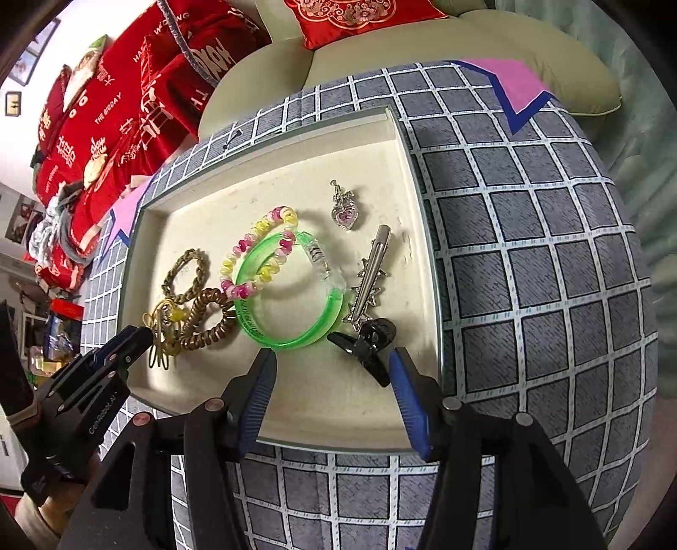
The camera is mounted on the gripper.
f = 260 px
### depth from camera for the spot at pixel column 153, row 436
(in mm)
I'd estimate 57 mm.

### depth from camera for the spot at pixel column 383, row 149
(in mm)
I'd estimate 177 mm.

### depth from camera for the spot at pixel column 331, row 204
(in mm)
I'd estimate 180 mm.

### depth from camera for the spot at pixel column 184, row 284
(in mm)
I'd estimate 215 mm.

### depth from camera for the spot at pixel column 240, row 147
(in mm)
I'd estimate 246 mm.

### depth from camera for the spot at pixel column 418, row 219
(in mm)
I'd estimate 154 mm.

